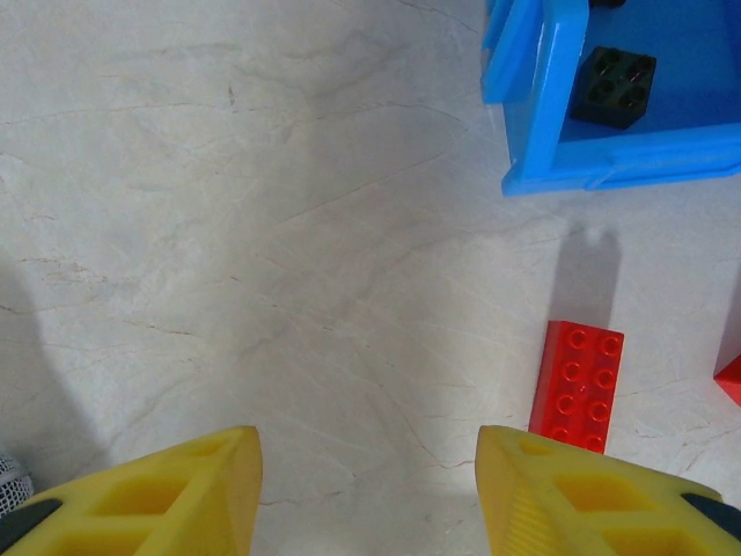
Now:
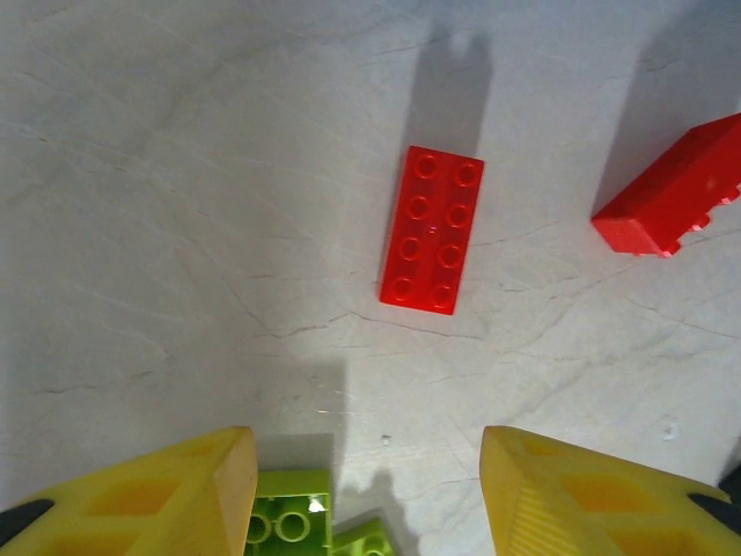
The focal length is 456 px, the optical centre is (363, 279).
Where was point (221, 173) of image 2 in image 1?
[405, 333]
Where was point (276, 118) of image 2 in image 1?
[449, 292]
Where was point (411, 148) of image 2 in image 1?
[563, 323]
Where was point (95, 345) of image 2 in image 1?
[299, 467]
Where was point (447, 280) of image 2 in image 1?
[597, 432]
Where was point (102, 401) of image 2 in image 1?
[300, 514]
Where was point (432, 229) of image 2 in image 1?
[582, 388]
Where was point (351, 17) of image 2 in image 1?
[507, 217]
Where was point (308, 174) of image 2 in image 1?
[473, 335]
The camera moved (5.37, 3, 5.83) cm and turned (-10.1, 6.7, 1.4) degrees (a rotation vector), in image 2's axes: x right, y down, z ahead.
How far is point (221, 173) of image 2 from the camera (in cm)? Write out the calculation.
Same point in image 1: (405, 333)
Lens distortion: small
Corrected for the turn = (405, 333) rotated by (10.1, -6.7, -1.4) degrees = (352, 252)
Parallax in x = 352 - 221 = 131 px
Pixels from centre = 352 - 363 = -11 px
Depth = (focal length * move right - pixels from centre * move ahead) / parallax = (456 * 5.37 - (-11) * 5.83) / 131 = (2448.72 - (-64.13)) / 131 = 2512.85 / 131 = 19.2 cm
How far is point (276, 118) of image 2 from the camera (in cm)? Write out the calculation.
Same point in image 1: (449, 292)
Lens distortion: small
Corrected for the turn = (449, 292) rotated by (10.1, -6.7, -1.4) degrees = (395, 210)
Parallax in x = 395 - 276 = 119 px
Pixels from centre = 395 - 363 = 32 px
Depth = (focal length * move right - pixels from centre * move ahead) / parallax = (456 * 5.37 - 32 * 5.83) / 119 = (2448.72 - 186.56) / 119 = 2262.16 / 119 = 19.0 cm
